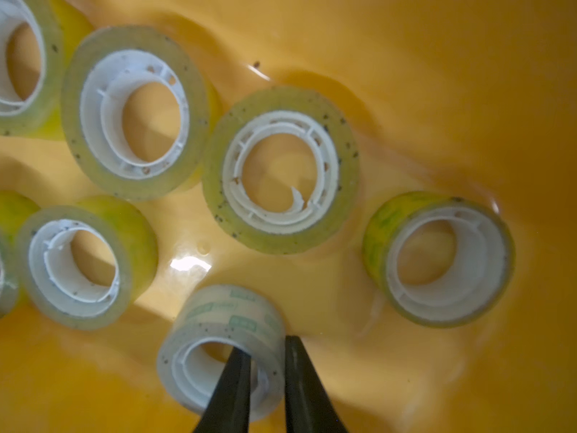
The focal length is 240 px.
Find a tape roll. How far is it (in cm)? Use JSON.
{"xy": [445, 302], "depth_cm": 8.1}
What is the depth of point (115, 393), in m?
0.106
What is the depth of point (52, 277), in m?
0.093
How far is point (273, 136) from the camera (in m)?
0.089
